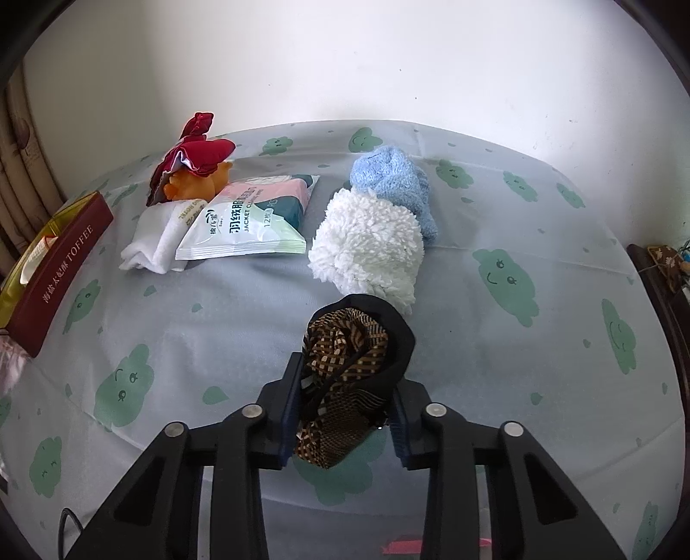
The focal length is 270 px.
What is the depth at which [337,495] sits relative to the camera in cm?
8.9

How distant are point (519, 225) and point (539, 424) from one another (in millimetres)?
179

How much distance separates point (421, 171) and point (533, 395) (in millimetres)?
198

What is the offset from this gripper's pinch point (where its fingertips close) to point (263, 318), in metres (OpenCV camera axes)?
(-0.048, -0.021, 0.020)

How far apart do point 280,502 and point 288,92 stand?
0.480m

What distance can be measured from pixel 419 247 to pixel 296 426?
0.353ft

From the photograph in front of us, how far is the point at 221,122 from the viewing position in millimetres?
376

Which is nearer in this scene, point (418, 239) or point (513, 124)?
point (418, 239)

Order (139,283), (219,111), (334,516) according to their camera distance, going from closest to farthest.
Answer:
(334,516)
(139,283)
(219,111)

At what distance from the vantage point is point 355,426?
91 mm

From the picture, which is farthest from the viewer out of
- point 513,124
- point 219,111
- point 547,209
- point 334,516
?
point 219,111

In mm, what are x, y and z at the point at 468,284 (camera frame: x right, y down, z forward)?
(81, -5, 159)

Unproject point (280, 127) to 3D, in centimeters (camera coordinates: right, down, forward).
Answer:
(-10.5, -27.2, 37.1)

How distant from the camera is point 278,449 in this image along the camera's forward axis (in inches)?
2.52

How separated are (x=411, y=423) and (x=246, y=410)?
5.2 centimetres

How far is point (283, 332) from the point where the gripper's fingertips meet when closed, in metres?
0.040

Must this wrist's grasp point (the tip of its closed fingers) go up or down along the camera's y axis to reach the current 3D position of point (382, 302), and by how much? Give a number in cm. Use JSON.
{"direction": "up", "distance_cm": 3.2}

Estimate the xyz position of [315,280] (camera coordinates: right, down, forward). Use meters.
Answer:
(-0.017, -0.007, 0.167)

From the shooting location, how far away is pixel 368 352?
9.4 cm

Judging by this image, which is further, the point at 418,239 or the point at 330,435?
the point at 418,239

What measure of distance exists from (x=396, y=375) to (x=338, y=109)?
407 mm

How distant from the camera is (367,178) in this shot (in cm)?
20.3

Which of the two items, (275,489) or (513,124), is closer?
(275,489)

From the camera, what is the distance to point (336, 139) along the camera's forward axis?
0.327 meters

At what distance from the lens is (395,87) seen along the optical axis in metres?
0.304

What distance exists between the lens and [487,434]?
6.5 centimetres

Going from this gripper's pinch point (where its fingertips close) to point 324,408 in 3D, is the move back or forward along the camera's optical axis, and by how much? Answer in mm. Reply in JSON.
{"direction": "back", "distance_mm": 41}
